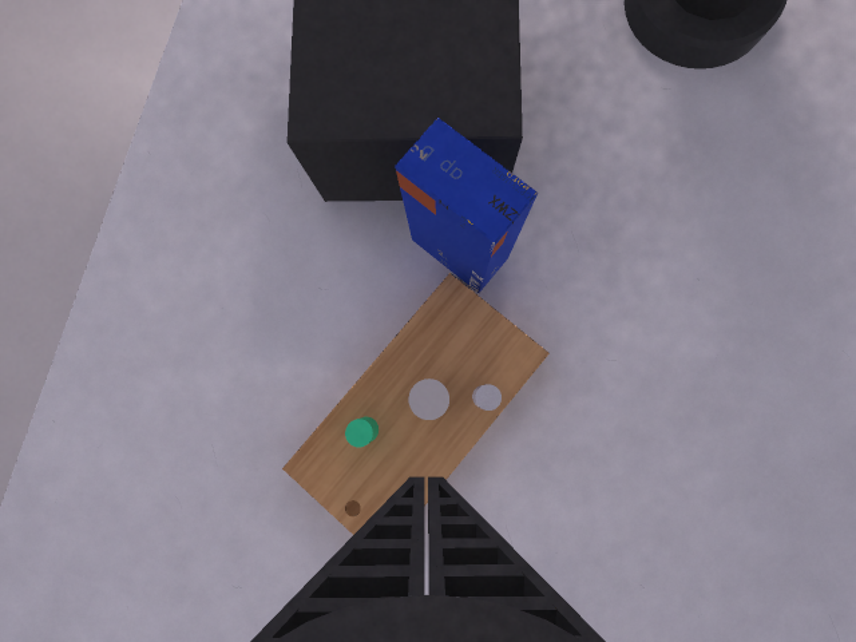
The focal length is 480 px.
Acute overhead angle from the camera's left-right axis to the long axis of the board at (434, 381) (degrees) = 50
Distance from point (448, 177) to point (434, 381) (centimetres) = 10
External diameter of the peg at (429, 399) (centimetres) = 2
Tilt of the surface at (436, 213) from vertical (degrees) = 0
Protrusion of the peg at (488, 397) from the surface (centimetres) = 3
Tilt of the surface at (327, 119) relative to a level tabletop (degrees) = 0
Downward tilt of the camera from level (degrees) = 81
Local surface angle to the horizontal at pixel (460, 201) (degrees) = 0
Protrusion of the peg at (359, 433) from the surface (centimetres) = 2
